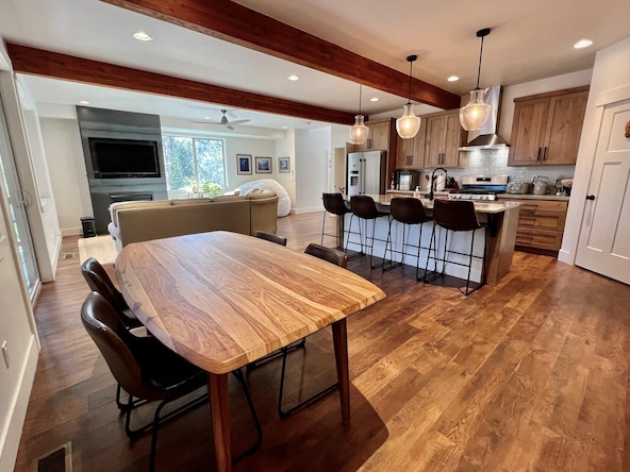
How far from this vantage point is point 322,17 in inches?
98.8

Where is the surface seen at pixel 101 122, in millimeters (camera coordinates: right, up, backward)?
(-4429, 2352, -5739)

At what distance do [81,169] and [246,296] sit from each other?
6670mm

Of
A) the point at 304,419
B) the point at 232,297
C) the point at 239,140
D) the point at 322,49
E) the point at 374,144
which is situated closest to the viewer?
the point at 232,297

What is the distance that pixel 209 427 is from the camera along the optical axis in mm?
1459

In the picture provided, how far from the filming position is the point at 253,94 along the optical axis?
475cm

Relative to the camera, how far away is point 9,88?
2.77 m

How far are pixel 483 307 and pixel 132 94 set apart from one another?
5.93m

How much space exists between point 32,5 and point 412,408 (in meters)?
4.01

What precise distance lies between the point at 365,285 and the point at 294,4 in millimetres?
2409

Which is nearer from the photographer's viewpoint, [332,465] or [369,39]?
[332,465]

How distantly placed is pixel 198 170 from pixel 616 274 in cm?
855

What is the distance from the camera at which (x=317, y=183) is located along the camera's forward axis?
889 cm

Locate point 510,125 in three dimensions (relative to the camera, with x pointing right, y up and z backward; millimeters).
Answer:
(3227, 1831, -4784)

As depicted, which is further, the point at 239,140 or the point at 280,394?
the point at 239,140

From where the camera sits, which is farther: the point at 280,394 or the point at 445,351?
the point at 445,351

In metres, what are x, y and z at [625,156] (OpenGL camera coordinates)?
(3.36, 0.86, -3.17)

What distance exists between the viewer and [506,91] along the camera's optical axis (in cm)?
477

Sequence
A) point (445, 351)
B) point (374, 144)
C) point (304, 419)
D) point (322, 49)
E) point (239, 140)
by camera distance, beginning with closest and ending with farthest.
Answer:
point (304, 419), point (445, 351), point (322, 49), point (374, 144), point (239, 140)

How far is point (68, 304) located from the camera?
2746 mm

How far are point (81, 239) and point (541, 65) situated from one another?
26.4ft

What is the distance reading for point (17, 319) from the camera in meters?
1.69

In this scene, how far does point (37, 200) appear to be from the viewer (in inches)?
125
